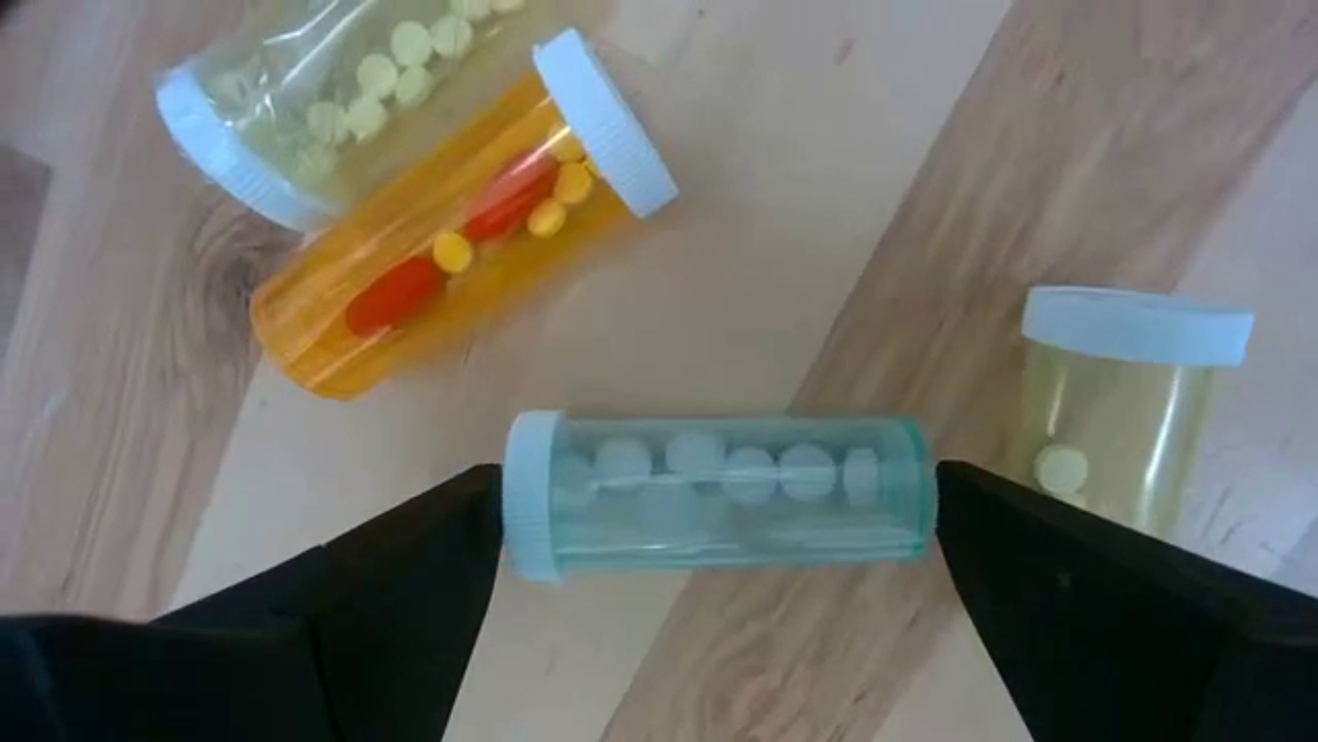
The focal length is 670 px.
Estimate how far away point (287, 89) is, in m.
0.087
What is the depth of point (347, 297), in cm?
9.8
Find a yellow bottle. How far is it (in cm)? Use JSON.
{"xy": [338, 93], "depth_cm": 9.3}
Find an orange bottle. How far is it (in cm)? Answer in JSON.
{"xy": [458, 223], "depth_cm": 10.1}
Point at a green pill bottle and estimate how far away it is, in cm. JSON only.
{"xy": [717, 491], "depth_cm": 9.8}
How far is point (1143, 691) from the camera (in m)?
0.066
